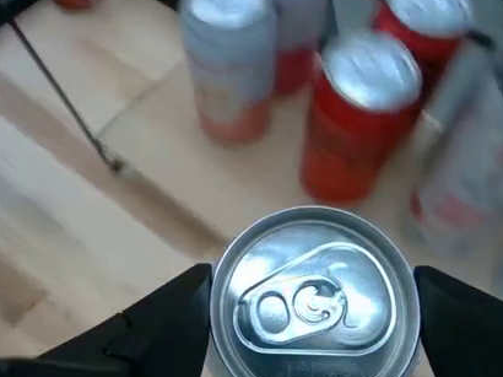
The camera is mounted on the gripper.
What's the camera depth reading for the Spindrift can near (x=227, y=17)?
(A) 24.5cm
(B) 11.2cm
A
The distance from the gripper fingertips to the red cola can near (x=426, y=16) is what?
(A) 21.4cm
(B) 85.4cm
(C) 33.9cm
(D) 53.8cm
A
In which direction and by how much should the end effector translate sideways to align with the Spindrift can near (x=227, y=17)?
(A) left 4.1cm
(B) right 4.1cm
A
